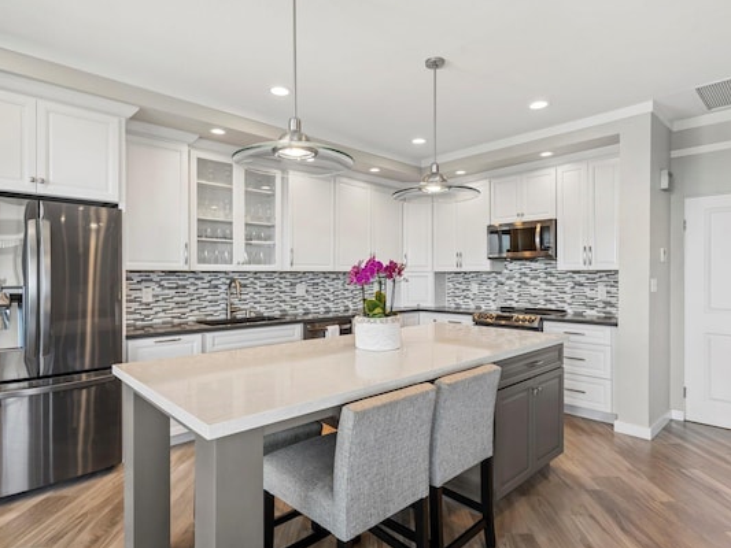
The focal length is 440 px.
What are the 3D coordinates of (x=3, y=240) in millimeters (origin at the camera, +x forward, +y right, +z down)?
(2550, -2063, -191)

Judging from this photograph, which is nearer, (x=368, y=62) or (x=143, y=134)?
(x=368, y=62)

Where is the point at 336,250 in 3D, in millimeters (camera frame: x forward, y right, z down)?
(4782, -311, -260)

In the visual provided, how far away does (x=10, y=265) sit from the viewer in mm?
2568

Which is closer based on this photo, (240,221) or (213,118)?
(213,118)

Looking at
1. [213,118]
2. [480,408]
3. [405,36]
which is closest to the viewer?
[480,408]

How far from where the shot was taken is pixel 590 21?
7.80ft

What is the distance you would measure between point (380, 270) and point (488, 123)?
2.40 m

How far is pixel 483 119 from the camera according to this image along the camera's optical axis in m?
3.86

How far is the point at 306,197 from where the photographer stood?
454 cm

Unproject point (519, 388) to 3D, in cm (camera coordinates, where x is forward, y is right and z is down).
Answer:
(244, 86, 64)

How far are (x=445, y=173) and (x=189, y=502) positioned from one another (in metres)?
4.07

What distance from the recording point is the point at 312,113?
3714 mm

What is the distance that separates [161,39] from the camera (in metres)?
2.56

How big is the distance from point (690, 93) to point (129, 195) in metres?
4.30

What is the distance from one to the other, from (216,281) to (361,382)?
2.90 meters

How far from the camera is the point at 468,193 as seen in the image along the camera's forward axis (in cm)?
280

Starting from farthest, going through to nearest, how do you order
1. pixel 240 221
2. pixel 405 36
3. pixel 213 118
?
pixel 240 221
pixel 213 118
pixel 405 36

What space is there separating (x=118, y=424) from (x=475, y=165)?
3.97 metres

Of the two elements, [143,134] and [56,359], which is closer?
[56,359]

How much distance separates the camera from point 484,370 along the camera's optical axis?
1.94 m

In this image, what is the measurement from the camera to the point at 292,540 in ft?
7.10

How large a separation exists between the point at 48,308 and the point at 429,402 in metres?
2.39
